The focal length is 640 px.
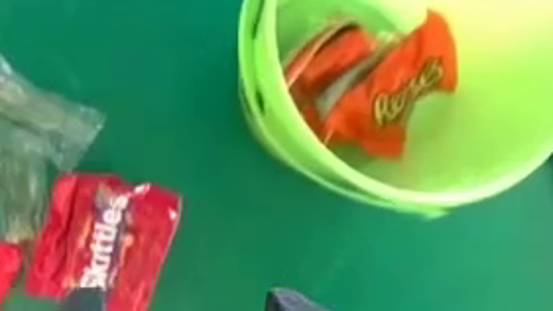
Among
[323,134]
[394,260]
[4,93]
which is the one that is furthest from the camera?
[394,260]

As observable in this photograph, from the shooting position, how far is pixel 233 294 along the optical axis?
1.227 ft

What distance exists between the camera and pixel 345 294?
1.297ft

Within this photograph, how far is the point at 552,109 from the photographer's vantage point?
0.315 m

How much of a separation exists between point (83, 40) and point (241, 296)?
0.174m

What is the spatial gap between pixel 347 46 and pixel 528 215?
0.164 metres

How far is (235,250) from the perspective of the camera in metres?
0.377

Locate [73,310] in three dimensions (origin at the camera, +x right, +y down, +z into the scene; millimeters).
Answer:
(-30, 23, 90)

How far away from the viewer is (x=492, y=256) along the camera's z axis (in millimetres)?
427

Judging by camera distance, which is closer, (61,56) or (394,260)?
(61,56)

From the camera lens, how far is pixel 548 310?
435mm

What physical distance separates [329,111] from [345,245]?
0.083 metres

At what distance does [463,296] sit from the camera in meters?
0.418

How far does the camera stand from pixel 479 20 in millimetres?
356

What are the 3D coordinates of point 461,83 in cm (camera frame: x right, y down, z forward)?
(9.4, -3.6, 37.0)

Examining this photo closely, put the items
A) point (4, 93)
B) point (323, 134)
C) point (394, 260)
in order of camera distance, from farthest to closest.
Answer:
1. point (394, 260)
2. point (323, 134)
3. point (4, 93)

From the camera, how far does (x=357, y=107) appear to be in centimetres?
36.9

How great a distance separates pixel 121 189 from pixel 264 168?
8.7cm

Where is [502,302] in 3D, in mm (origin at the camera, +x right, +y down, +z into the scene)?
(136, 92, 426)

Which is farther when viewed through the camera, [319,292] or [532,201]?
[532,201]

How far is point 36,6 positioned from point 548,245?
344 millimetres

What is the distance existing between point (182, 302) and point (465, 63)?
0.652 feet

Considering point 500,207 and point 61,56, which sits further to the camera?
point 500,207
